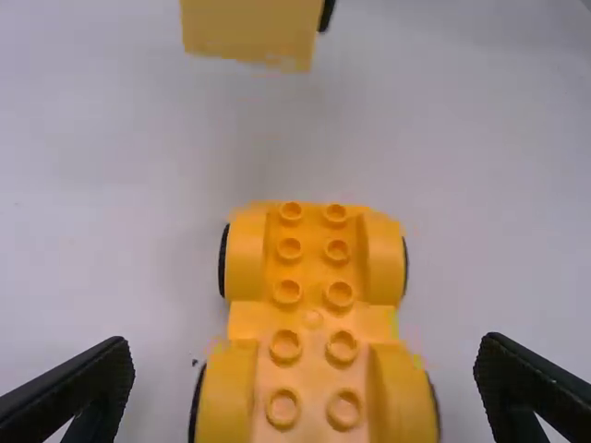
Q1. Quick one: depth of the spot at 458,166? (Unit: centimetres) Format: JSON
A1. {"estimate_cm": 18.6}

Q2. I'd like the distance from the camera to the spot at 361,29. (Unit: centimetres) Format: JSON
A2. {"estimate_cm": 28.1}

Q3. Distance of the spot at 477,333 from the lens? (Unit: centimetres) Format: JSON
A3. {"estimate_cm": 13.0}

